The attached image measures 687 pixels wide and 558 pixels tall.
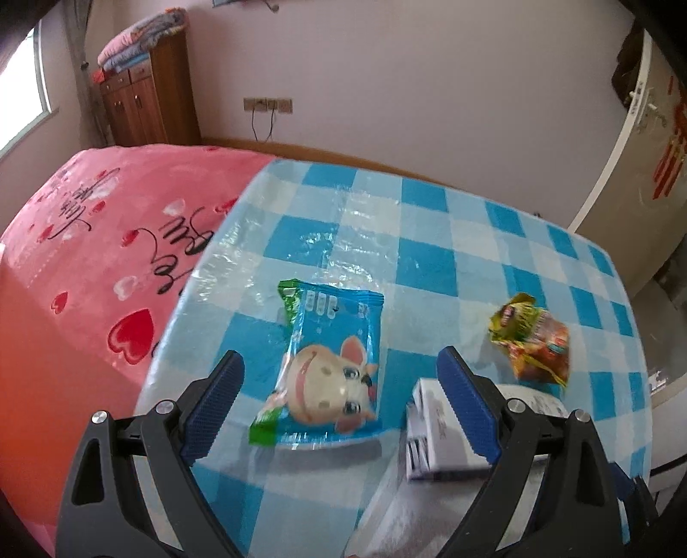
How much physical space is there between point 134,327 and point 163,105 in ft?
5.49

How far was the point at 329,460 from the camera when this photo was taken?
0.13 metres

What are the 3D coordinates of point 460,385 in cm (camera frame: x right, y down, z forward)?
(4.5, 4.0, 8.7)

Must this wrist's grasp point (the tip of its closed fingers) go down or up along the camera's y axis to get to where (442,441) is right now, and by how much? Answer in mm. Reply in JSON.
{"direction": "down", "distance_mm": 41}

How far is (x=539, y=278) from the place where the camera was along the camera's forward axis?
22.9cm

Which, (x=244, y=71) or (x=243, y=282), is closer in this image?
(x=243, y=282)

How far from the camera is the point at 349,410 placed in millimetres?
122

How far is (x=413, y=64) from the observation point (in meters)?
0.85

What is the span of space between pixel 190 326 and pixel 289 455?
113 millimetres

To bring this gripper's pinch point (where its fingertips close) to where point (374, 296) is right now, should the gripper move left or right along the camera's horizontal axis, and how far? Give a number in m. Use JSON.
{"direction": "right", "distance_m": 0.024}

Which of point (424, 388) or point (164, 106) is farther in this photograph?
point (164, 106)

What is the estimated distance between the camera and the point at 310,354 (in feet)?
0.45

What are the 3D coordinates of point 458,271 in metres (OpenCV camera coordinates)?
(0.108, -0.008, 0.223)

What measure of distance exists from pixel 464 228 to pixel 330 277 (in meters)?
0.16

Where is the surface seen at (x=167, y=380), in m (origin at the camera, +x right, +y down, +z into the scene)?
(-0.118, 0.069, 0.143)

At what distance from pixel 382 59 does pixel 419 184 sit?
3.500 ft

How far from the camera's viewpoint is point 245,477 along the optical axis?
11.6 cm

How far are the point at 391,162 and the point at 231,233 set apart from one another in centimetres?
129.9

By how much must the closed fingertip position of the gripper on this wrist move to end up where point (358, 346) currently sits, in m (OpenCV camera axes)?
(0.011, 0.004, 0.020)

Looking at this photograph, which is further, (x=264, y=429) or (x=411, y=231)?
(x=411, y=231)

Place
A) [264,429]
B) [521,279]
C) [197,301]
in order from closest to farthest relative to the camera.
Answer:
[264,429] < [197,301] < [521,279]

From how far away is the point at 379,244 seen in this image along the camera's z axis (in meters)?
0.23

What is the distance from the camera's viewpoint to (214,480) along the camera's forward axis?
11.1 cm

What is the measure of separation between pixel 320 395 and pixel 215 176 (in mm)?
507

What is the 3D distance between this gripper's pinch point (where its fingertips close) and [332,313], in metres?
0.03

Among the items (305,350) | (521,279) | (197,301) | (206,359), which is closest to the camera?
(305,350)

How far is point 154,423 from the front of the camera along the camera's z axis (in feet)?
0.18
